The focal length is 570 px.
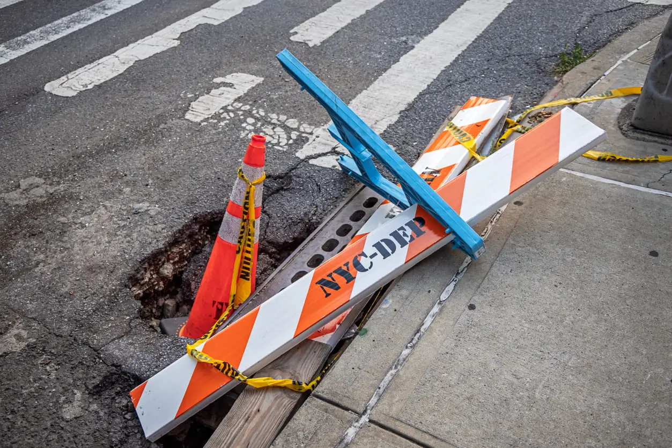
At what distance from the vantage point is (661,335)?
2.71 m

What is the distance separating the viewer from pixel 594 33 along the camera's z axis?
582 cm

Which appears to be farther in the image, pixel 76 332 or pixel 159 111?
pixel 159 111

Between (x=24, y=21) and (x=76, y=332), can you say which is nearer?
(x=76, y=332)

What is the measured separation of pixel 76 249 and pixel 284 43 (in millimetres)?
3306

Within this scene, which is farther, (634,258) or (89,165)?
(89,165)

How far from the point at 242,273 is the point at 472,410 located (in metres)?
1.45

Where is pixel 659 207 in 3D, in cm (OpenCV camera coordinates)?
(193, -10, 342)

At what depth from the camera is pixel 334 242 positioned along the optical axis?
359 centimetres

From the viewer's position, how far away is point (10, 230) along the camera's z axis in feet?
12.4

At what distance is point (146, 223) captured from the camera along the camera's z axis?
379 centimetres

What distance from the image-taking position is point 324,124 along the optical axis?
479 centimetres

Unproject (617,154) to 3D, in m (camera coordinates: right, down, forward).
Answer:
(1.91, -0.48, 3.90)

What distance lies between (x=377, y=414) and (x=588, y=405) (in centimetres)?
90

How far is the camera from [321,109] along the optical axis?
16.3 feet

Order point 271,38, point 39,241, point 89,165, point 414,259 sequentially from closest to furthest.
point 414,259, point 39,241, point 89,165, point 271,38

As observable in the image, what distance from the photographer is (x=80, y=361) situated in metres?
2.94

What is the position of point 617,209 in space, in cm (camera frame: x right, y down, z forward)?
(168, -8, 342)

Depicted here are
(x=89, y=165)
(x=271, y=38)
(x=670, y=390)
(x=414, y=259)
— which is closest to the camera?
(x=670, y=390)

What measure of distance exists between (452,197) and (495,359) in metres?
0.97

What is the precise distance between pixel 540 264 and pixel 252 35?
14.1 ft

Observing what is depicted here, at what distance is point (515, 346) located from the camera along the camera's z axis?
8.89 feet

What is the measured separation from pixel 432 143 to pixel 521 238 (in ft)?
3.71
